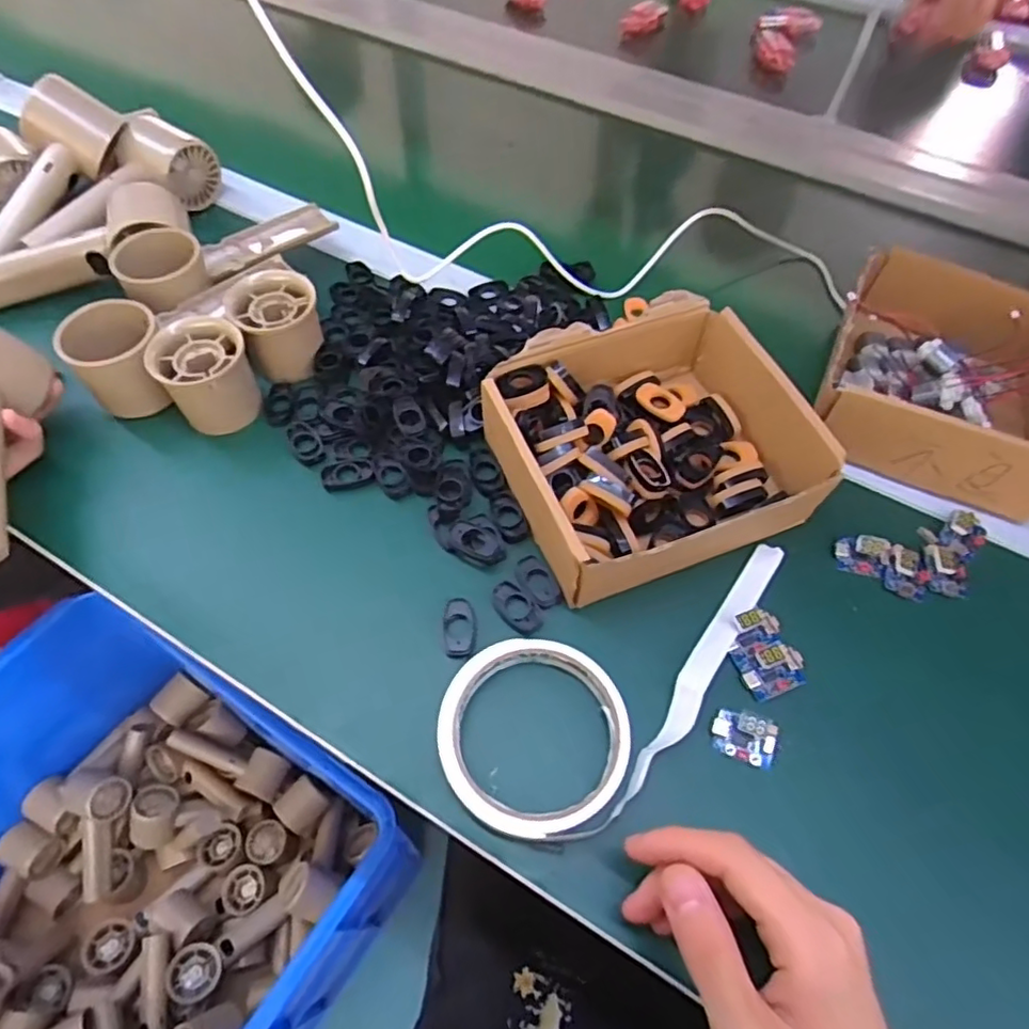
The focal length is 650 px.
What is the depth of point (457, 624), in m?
0.35
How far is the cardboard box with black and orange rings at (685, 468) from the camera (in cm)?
38.4
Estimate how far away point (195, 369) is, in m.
0.39
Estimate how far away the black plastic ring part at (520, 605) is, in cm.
36.5
